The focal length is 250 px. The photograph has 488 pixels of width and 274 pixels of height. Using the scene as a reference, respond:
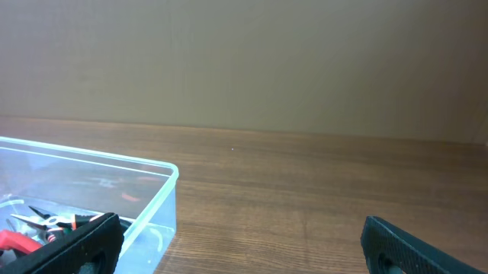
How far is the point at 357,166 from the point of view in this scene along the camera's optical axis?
1.625ft

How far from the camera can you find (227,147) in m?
0.55

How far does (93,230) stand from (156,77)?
571 mm

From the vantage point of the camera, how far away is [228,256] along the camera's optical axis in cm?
29.8

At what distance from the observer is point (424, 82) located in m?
0.56

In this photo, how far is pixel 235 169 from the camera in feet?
1.55

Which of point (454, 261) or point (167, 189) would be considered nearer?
point (454, 261)

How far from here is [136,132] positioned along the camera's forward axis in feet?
1.99

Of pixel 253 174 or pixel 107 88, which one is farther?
pixel 107 88

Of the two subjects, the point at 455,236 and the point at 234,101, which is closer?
the point at 455,236

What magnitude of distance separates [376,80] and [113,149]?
0.60 m

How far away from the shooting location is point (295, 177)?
45.5 centimetres

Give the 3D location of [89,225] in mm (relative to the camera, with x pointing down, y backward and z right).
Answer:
(29, -79, -49)

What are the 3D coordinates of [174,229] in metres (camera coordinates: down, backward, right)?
(0.125, -0.327, -0.089)

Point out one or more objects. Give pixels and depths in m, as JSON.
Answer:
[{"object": "plain beige wall", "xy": [244, 61], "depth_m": 0.565}]

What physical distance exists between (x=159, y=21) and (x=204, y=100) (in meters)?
0.20

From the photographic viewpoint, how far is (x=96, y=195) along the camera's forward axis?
0.35m

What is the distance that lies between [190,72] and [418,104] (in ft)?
1.79
